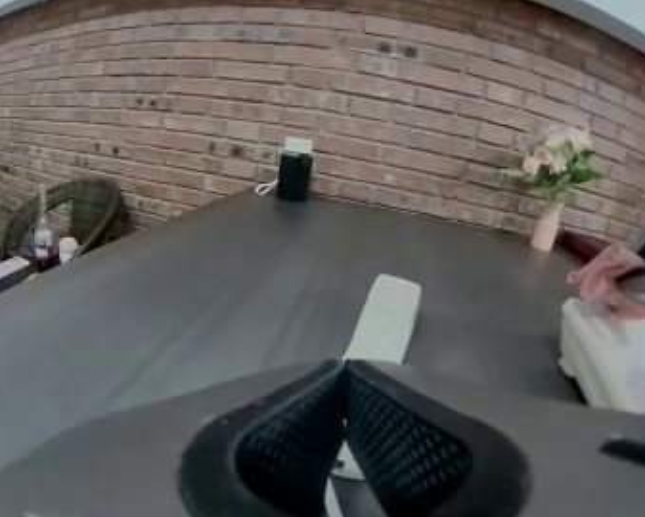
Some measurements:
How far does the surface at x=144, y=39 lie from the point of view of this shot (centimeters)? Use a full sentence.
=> The camera sees the surface at x=144, y=39 at a depth of 72.6 centimeters.
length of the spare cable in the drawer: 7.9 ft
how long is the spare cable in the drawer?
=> the spare cable in the drawer is 7.9 ft long.
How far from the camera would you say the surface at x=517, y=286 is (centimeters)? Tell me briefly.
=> The depth of the surface at x=517, y=286 is 41.9 centimeters.
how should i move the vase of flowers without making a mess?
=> hold it firmly around its body and keep it upright so it doesn't tip over.
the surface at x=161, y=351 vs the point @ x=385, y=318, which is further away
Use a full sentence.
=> For the surface at x=161, y=351 versus the point @ x=385, y=318, the deeper object is the point @ x=385, y=318.
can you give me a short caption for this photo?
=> a gripper reaches over a dark tabletop with a few objects on it, in front of a brick wall.
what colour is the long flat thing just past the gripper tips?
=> white or off-white
